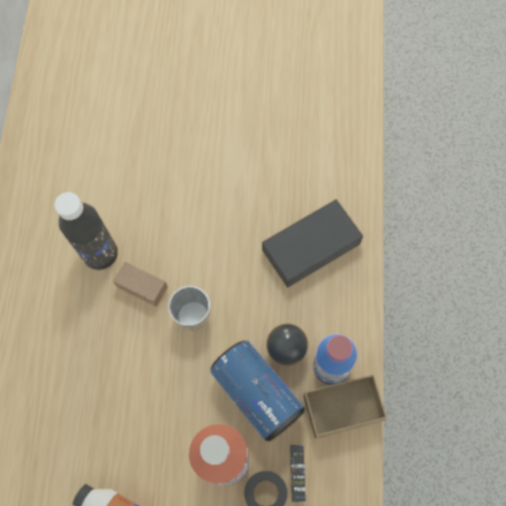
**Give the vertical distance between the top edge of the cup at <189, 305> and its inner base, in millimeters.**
47 mm

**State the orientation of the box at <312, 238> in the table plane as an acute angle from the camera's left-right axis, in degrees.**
32 deg

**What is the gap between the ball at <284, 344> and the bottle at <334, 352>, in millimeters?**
12 mm

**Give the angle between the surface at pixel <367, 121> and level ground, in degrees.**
0 deg

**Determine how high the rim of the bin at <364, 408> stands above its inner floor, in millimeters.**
32 mm

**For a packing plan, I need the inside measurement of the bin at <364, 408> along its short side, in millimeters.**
55 mm

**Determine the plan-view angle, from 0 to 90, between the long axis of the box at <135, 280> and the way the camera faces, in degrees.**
59 deg

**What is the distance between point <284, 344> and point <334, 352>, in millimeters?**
83 mm

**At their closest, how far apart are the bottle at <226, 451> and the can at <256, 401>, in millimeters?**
22 mm

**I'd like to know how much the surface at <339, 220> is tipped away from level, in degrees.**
0 deg

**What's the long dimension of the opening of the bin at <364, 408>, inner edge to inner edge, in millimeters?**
90 mm

